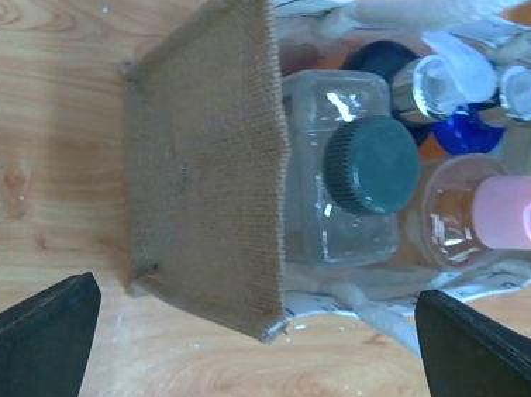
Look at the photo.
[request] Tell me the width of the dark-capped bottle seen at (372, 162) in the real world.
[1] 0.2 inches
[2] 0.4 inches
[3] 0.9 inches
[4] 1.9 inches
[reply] [4] 1.9 inches
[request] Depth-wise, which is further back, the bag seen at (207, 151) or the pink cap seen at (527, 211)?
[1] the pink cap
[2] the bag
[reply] [2] the bag
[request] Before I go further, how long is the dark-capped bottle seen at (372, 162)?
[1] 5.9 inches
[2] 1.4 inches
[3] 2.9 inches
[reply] [3] 2.9 inches
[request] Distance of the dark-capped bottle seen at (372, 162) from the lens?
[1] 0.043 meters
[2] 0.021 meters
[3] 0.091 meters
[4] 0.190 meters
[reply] [4] 0.190 meters
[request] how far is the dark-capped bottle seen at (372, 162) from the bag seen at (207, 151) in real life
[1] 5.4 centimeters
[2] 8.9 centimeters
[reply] [2] 8.9 centimeters
